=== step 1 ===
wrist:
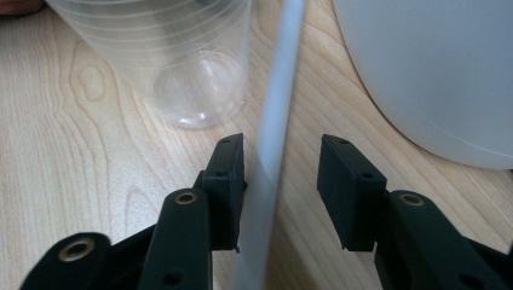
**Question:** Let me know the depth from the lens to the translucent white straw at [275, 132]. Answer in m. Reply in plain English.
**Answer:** Around 0.120m.

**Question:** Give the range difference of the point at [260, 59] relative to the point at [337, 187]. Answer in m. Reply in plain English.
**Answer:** 0.060m more distance.

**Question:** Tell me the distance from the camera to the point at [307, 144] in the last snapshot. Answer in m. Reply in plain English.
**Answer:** That's 0.121m.

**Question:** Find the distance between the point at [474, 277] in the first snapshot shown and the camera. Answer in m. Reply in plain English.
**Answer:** Maybe 0.046m.

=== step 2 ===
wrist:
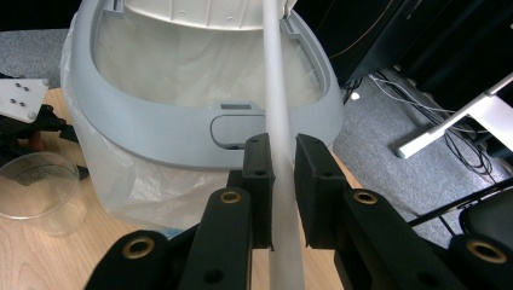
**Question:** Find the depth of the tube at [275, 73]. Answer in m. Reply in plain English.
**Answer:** It's about 0.161m away.

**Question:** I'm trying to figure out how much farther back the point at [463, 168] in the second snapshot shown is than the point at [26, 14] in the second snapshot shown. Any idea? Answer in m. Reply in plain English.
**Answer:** Roughly 0.577m.

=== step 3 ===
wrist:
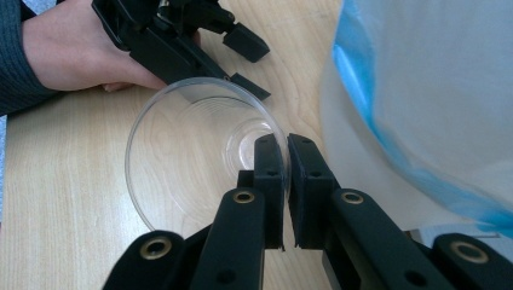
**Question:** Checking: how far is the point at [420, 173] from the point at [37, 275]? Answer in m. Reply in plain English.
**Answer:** Somewhere around 0.235m.

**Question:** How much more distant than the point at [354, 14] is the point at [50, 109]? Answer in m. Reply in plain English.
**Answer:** 0.112m.

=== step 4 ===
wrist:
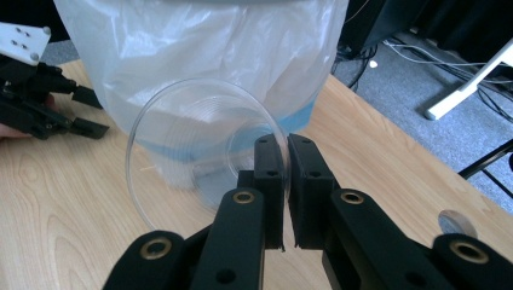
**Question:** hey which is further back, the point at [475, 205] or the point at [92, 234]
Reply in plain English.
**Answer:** The point at [475, 205] sits farther back.

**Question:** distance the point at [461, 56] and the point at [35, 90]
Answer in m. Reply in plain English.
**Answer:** Around 2.203m, point to point.

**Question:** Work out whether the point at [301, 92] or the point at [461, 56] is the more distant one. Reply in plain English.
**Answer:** The point at [461, 56] lies farther out.

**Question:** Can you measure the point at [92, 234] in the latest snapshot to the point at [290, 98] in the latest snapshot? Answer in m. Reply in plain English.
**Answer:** Best guess: 0.251m.

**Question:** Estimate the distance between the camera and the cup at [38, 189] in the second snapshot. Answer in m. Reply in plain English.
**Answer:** Close to 0.328m.

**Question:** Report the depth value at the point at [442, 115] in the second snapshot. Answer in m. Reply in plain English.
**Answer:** About 1.750m from the camera.

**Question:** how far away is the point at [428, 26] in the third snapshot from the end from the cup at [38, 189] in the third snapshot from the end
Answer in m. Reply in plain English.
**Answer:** I'd say 2.104m.

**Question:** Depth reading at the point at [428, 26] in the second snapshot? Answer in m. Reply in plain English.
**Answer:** Maybe 1.681m.

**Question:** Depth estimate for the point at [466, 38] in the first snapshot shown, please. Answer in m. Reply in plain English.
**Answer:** 0.072m.

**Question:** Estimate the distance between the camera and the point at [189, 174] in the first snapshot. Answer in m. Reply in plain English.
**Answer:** I'd say 0.116m.

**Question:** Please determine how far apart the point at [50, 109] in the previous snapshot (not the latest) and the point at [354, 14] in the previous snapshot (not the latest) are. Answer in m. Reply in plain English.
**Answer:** About 0.255m, straight-line.

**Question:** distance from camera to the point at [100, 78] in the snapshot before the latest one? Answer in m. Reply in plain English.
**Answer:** 0.188m or so.

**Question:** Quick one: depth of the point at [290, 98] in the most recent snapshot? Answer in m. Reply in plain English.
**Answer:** Depth: 0.207m.

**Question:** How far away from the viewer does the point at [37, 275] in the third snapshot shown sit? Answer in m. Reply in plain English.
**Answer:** 0.174m.

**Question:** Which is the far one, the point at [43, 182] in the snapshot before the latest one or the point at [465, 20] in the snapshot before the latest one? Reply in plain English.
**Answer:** Probably the point at [43, 182] in the snapshot before the latest one.

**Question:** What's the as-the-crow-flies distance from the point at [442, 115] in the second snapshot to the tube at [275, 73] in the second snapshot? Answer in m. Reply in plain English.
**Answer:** That's roughly 2.019m.

